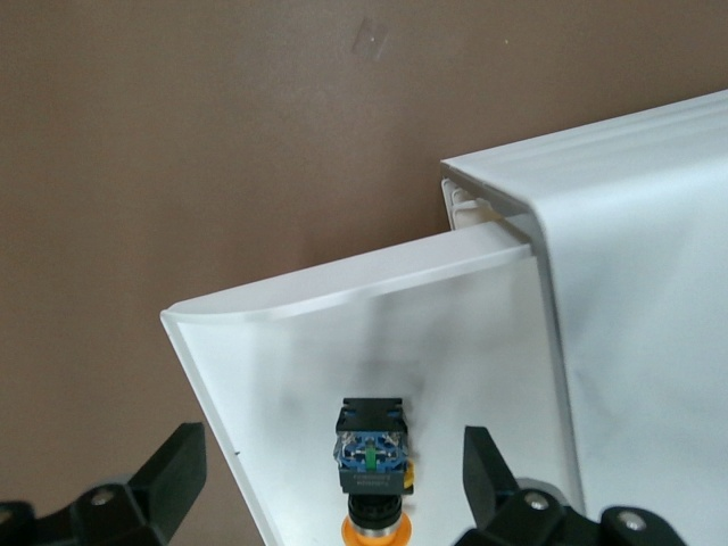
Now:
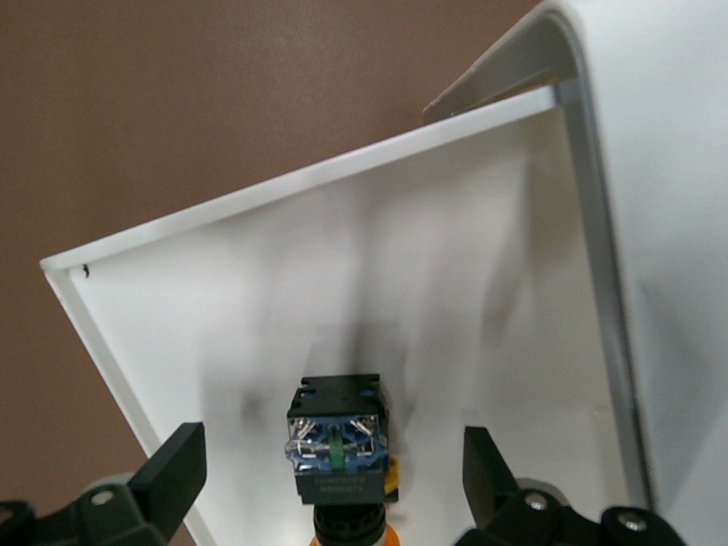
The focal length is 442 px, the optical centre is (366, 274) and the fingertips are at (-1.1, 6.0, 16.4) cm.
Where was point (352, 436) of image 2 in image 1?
[382, 446]
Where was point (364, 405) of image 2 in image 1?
[392, 424]
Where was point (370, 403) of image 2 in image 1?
[396, 422]
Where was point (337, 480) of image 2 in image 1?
[370, 477]
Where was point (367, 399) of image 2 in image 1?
[394, 419]
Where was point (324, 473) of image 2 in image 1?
[361, 471]
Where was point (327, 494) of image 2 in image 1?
[361, 486]
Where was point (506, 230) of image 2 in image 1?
[497, 307]
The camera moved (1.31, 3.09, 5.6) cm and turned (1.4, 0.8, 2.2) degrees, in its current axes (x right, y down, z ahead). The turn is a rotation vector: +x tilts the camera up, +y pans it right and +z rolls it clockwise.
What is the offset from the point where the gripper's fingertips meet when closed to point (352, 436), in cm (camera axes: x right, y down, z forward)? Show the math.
Same point in image 1: (382, 446)
Lens distortion: small
Without the rotation = (382, 446) rotated by (-1.4, -0.8, -2.2) degrees = (383, 458)
Disparity in x = 383 − 352 = 31 px
Pixels from centre = 383 − 366 = 17 px
Depth = (focal length × move right − pixels from centre × move ahead) ÷ disparity = (442 × 1.31 − 17 × 5.6) ÷ 31 = (579.02 − 95.2) ÷ 31 = 483.82 ÷ 31 = 15.6 cm
Right of the camera = (x − centre x) × depth ÷ focal length = (352 − 366) × 15.6 ÷ 442 = -0.5 cm
Down from the camera = (y − centre y) × depth ÷ focal length = (436 − 274) × 15.6 ÷ 442 = 5.7 cm
From the fingertips = (right, down, depth) − fingertips = (-0.5, 5.7, 15.6) − (-1.1, 6.0, 16.4) = (0.6, -0.3, -0.8) cm
Between the fingers? yes
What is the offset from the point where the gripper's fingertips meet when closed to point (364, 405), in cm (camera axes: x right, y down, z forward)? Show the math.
Same point in image 1: (392, 424)
Lens distortion: small
Without the rotation = (392, 424) rotated by (-1.4, -0.8, -2.2) degrees = (392, 435)
Disparity in y = 435 − 405 = 30 px
Pixels from centre = 435 − 274 = 161 px
Depth = (focal length × move down − pixels from centre × move ahead) ÷ disparity = (442 × 3.09 − 161 × 5.6) ÷ 30 = (1365.78 − 901.6) ÷ 30 = 464.18 ÷ 30 = 15.5 cm
Right of the camera = (x − centre x) × depth ÷ focal length = (364 − 366) × 15.5 ÷ 442 = -0.1 cm
Down from the camera = (y − centre y) × depth ÷ focal length = (405 − 274) × 15.5 ÷ 442 = 4.6 cm
From the fingertips = (right, down, depth) − fingertips = (-0.1, 4.6, 15.5) − (-1.1, 6.0, 16.4) = (1.0, -1.4, -0.9) cm
Between the fingers? maybe
